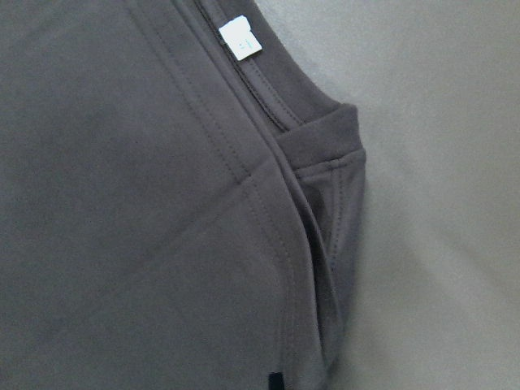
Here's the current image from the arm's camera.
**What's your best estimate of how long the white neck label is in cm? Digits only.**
2

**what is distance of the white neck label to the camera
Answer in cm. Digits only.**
17

